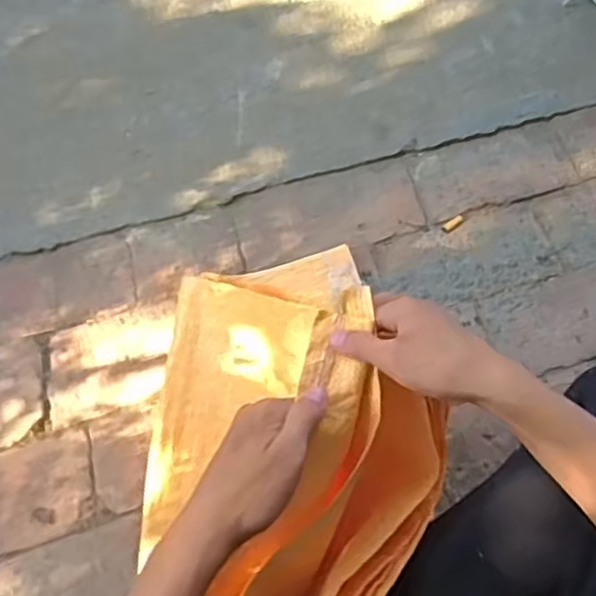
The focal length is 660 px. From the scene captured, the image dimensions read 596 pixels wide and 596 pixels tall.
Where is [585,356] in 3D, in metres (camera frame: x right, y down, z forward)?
(0.305, 0.062, 0.677)

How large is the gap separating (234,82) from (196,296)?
0.39 m

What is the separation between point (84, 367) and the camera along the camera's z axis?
725mm

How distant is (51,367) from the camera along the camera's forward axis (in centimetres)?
73.0

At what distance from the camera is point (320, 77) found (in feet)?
2.85

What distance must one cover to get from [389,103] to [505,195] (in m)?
0.20

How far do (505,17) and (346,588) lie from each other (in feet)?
2.50

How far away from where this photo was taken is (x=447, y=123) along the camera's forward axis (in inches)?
32.24

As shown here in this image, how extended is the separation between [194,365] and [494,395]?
0.945 feet

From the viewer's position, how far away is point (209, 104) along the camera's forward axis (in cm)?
85.8

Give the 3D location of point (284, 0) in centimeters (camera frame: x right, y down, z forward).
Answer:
(-1.9, -43.1, 93.1)

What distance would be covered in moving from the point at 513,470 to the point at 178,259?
0.43m

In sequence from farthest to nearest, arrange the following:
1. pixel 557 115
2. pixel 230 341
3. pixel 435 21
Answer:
1. pixel 435 21
2. pixel 557 115
3. pixel 230 341

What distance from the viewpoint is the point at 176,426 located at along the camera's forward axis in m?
0.62

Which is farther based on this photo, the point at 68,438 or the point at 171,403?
the point at 68,438

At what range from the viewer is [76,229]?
79.3 centimetres

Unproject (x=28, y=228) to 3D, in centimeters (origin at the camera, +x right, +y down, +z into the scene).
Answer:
(-29.9, -8.3, 79.7)

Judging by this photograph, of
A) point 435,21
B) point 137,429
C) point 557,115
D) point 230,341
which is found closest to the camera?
point 230,341

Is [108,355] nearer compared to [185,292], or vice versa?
[185,292]

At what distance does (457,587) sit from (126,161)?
58.7cm

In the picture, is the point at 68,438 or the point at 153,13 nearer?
the point at 68,438

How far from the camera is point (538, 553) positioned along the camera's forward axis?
0.49 metres

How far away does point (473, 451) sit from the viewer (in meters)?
0.65
